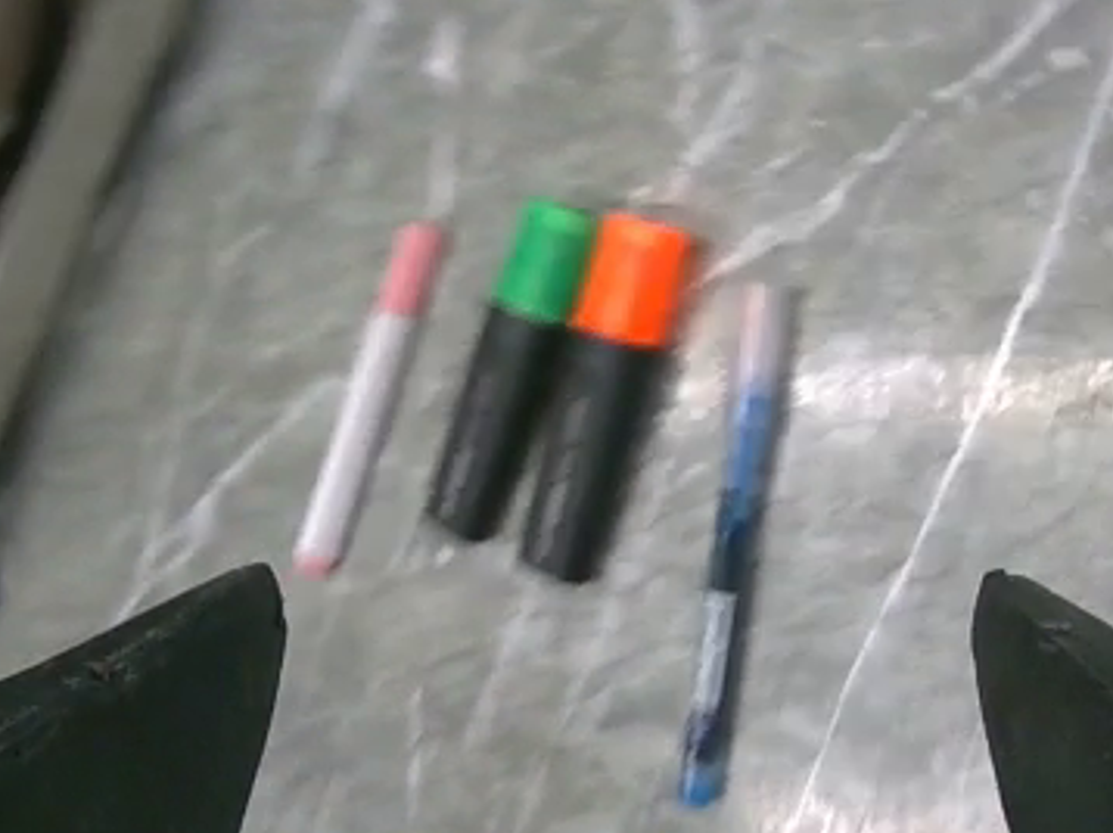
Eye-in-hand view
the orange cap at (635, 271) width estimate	27 mm
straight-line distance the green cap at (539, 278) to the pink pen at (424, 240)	57 mm
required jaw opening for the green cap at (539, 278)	22 mm
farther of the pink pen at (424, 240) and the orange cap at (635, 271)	the pink pen
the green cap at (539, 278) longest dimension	34 mm
